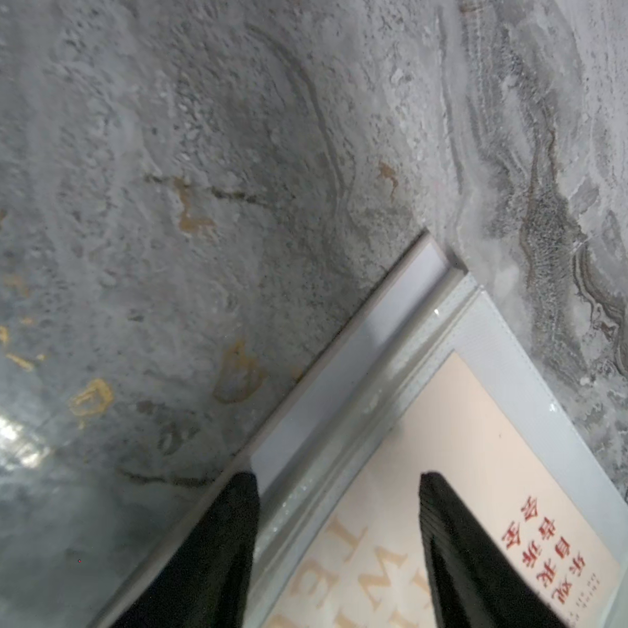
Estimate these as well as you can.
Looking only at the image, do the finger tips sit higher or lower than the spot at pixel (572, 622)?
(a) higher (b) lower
a

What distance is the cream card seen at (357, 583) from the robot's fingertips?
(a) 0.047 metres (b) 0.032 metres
b

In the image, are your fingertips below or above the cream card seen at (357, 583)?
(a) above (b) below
a

